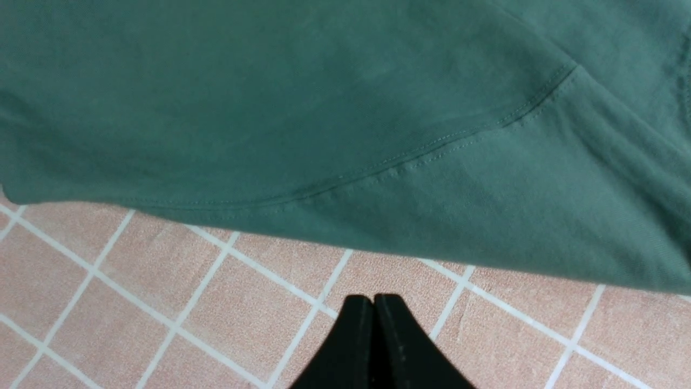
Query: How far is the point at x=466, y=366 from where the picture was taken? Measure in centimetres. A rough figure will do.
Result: I'd estimate 20 centimetres.
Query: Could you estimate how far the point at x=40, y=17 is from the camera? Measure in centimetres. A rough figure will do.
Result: The camera is 25 centimetres from the point at x=40, y=17.
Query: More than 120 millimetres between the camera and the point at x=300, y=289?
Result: yes
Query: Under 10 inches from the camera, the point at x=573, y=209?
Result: yes
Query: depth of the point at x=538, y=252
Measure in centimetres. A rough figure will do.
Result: 20 centimetres or so.
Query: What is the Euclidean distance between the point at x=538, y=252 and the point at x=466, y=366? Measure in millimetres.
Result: About 56 millimetres, straight-line.
